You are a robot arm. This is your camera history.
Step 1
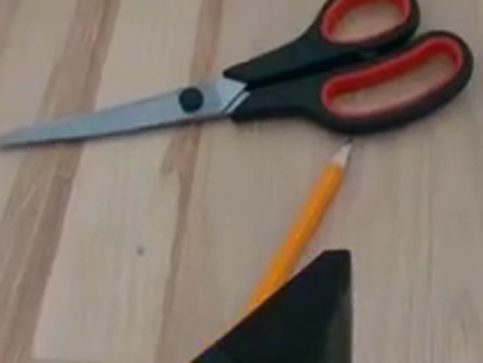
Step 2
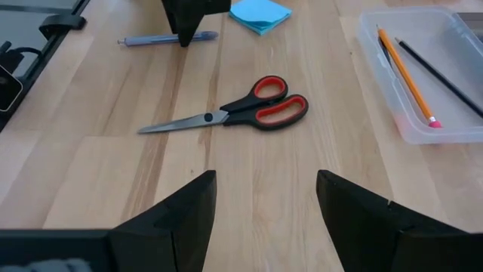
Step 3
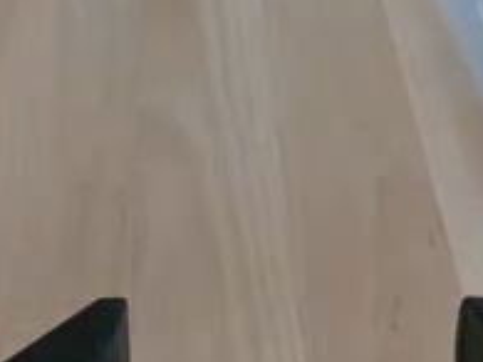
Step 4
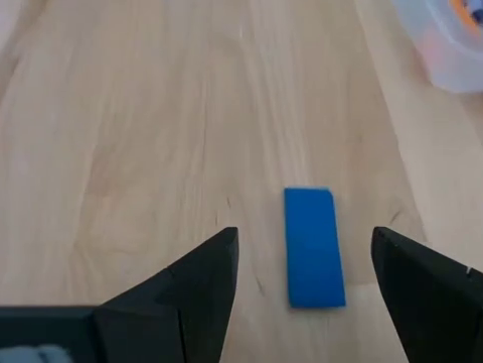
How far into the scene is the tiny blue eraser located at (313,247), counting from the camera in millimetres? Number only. 123
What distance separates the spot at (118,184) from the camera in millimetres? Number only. 140
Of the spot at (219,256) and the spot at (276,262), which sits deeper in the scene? spot at (276,262)
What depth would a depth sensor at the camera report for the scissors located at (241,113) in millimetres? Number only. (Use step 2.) 282
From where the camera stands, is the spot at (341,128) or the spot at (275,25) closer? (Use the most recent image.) spot at (341,128)
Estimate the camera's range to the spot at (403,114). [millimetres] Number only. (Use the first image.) 293
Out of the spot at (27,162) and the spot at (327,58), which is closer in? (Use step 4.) spot at (27,162)
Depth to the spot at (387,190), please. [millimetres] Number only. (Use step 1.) 287
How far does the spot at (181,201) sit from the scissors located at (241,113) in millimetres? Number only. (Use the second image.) 214
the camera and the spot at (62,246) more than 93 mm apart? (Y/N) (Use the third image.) Y
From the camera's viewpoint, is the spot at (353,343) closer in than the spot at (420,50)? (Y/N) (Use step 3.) Y
